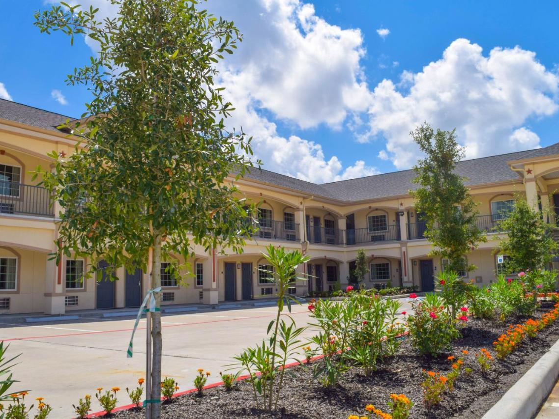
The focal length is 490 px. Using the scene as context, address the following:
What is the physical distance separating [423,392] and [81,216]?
3.93m

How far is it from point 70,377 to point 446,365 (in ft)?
18.3

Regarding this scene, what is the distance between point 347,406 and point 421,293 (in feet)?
91.3

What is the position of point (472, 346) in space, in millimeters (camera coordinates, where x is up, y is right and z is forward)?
(-2342, 3311, 8310)

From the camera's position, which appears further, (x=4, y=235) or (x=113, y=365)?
(x=4, y=235)

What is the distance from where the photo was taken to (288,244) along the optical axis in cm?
2787

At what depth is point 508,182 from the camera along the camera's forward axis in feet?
91.6

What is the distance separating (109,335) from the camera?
13114mm

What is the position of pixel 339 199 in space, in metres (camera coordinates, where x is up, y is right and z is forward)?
(0.74, 4.35, 35.10)

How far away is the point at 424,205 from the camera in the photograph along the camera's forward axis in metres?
12.8

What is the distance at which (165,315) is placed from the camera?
19.5m

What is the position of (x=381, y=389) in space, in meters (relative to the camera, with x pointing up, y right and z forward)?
(-2.04, 1.15, 5.51)

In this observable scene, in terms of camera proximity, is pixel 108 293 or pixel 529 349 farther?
pixel 108 293

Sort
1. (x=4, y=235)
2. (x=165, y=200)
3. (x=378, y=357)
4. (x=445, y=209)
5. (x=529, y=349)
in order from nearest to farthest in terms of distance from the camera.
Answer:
(x=165, y=200)
(x=378, y=357)
(x=529, y=349)
(x=445, y=209)
(x=4, y=235)

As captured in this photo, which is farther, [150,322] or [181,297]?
[181,297]

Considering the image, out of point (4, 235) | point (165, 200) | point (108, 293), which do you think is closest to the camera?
point (165, 200)

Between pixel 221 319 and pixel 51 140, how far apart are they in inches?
351

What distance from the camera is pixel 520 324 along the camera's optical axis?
422 inches

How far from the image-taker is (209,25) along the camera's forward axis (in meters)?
4.59

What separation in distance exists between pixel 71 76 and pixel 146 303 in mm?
2212

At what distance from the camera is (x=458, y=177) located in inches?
503

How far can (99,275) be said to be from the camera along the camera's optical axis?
4.39 metres

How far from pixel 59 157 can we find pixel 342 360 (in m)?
4.05
